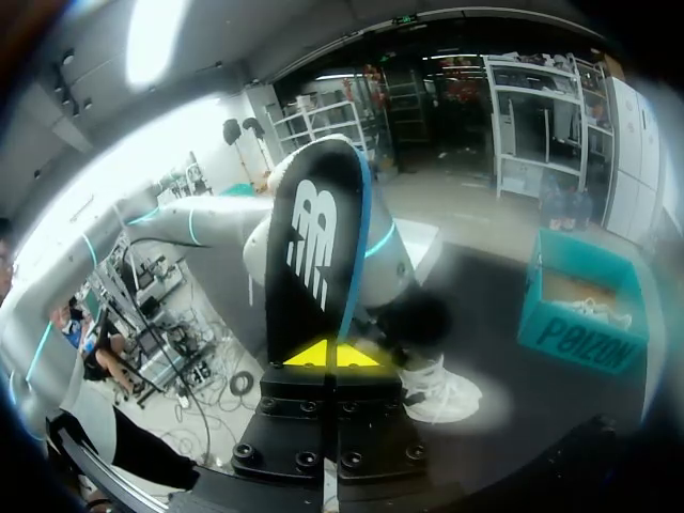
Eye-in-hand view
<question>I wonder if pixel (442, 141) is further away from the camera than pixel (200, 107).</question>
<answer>Yes</answer>
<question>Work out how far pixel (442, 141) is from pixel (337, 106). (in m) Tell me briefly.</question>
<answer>The distance from pixel (442, 141) to pixel (337, 106) is 2.35 meters.</answer>
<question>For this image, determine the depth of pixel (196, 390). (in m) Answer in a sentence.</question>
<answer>As far as I can tell, pixel (196, 390) is 1.29 meters from the camera.</answer>
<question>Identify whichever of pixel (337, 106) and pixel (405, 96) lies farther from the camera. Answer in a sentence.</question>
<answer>In this photo, of pixel (337, 106) and pixel (405, 96), the more distant one is pixel (405, 96).</answer>
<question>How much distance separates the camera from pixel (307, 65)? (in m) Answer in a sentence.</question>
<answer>From the viewpoint of this photo, pixel (307, 65) is 3.47 meters away.</answer>
